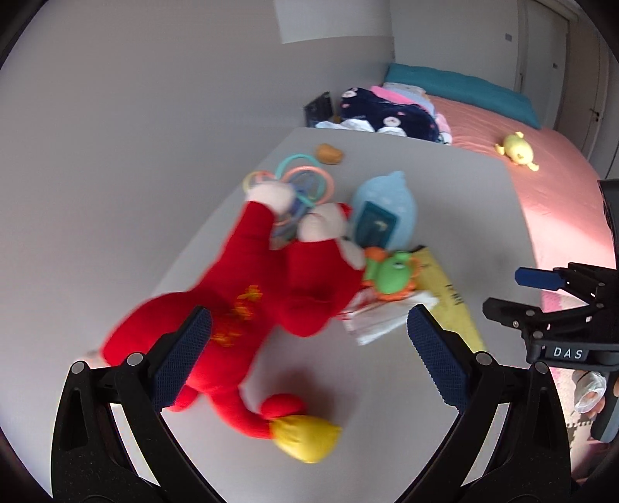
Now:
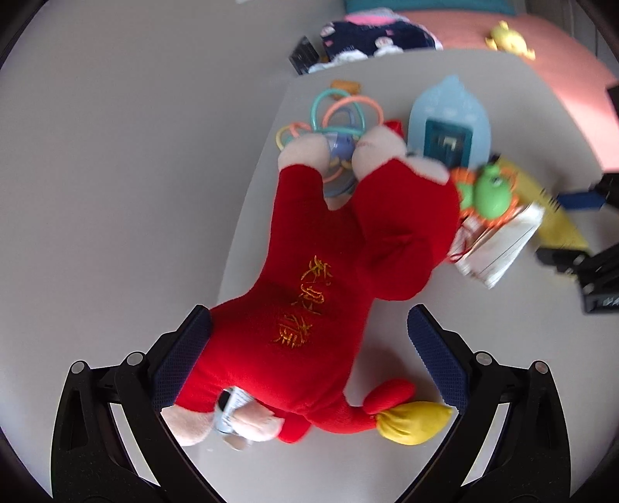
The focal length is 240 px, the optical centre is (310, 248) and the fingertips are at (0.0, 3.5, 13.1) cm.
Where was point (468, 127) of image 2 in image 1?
[397, 215]
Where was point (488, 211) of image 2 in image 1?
[383, 287]
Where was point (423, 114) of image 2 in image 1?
[365, 196]
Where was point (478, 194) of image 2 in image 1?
[380, 271]
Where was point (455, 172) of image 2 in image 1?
[370, 250]
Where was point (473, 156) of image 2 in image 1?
[391, 239]
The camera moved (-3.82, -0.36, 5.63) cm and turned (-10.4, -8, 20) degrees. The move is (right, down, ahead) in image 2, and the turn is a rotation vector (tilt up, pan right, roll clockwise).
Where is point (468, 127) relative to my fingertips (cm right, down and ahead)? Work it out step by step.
Same point in image 1: (397, 215)
Lens distortion: too large to triangulate
Depth ≈ 15.0 cm
Right of the camera ≈ 13.3 cm
Down from the camera ≈ -10.2 cm
From the fingertips = (right, down, depth) - fingertips = (13.3, -10.2, 15.0) - (0.0, 3.5, 13.1) = (13.3, -13.7, 1.9) cm
Would the fingertips close on that exact spot? no
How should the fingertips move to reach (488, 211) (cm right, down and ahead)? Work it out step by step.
Same point in image 1: (383, 287)
Lens distortion: too large to triangulate
Depth ≈ 14.1 cm
Right of the camera ≈ 13.3 cm
Down from the camera ≈ -2.7 cm
From the fingertips = (right, down, depth) - fingertips = (13.3, -2.7, 14.1) - (0.0, 3.5, 13.1) = (13.3, -6.2, 1.0) cm
Would the fingertips close on that exact spot? no
